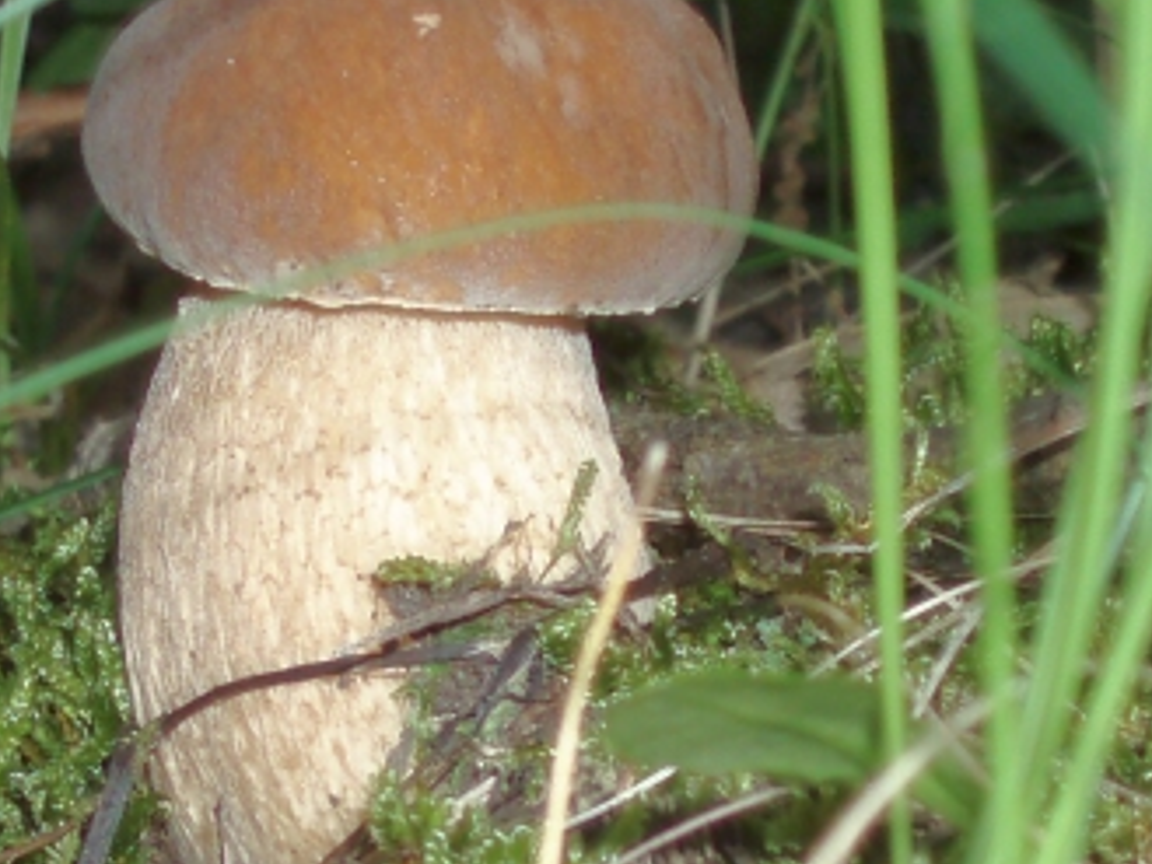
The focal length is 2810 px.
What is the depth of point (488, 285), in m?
0.348
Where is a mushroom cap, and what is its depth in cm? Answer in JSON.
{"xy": [428, 124], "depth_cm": 34.2}
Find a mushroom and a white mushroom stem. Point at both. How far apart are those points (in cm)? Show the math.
Mushroom: pixel (379, 316), depth ≈ 37.4 cm
White mushroom stem: pixel (313, 540), depth ≈ 37.2 cm
Offset across the image ≈ 3.1 cm
Depth offset = 37.4 − 37.2 = 0.2 cm
Total distance = √(offset across the image² + depth offset²) = √(3.1² + 0.2²) = 3.1 cm
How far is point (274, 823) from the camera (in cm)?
37.2
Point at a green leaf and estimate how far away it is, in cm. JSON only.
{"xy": [772, 732], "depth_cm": 28.6}
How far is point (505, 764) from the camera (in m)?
0.353
